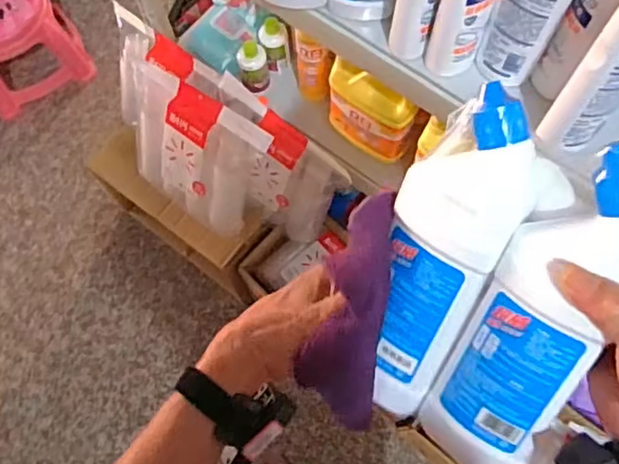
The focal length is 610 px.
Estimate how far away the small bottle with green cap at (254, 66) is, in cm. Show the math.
Edges: (247, 40), (260, 92)
Actual span ≈ 9.7 cm
Apparent span = √((260 - 247)² + (92 - 40)²) = 54 px
Depth = focal length · actual span / apparent span = 610 · 9.7 / 54 = 109.6 cm
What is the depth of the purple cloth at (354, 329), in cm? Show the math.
Edges: (384, 191), (350, 429)
Actual span ≈ 17.1 cm
Apparent span = √((384 - 350)² + (429 - 191)²) = 240 px
Depth = focal length · actual span / apparent span = 610 · 17.1 / 240 = 43.5 cm
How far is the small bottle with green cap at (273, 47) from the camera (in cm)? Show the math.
Edges: (266, 17), (286, 67)
Actual span ≈ 9.9 cm
Apparent span = √((286 - 266)² + (67 - 17)²) = 54 px
Depth = focal length · actual span / apparent span = 610 · 9.9 / 54 = 111.8 cm
